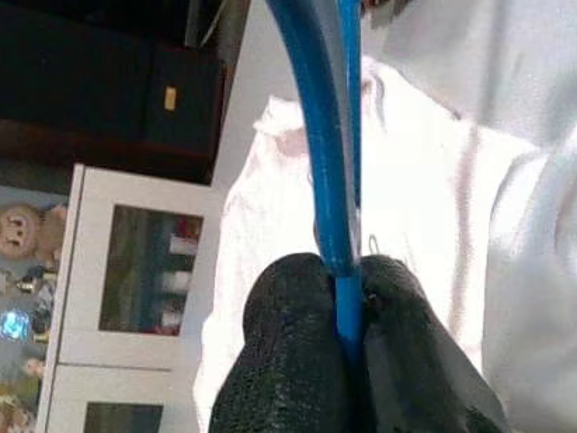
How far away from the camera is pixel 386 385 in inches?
2.51

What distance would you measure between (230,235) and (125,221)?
2.078 feet

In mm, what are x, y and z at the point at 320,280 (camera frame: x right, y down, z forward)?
(5, 9, 80)

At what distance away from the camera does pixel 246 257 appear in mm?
494

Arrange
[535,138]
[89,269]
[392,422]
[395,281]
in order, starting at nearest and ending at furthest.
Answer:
[392,422]
[395,281]
[535,138]
[89,269]

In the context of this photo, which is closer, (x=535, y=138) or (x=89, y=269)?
(x=535, y=138)

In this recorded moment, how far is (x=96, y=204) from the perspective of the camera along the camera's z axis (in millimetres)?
1114

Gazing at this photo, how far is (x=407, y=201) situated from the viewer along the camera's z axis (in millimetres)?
243

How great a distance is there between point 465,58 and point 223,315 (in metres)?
0.38

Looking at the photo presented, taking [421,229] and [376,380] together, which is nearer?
[376,380]

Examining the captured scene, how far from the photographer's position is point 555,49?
0.589ft

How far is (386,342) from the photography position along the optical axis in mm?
69

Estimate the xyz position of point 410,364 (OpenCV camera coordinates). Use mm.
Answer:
(14, 17, 65)

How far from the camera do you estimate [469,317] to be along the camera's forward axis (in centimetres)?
19.0

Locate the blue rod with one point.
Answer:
(329,106)

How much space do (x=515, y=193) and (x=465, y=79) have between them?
7.1 centimetres

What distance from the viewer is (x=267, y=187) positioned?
46.0 centimetres

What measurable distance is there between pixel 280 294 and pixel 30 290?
1418 mm
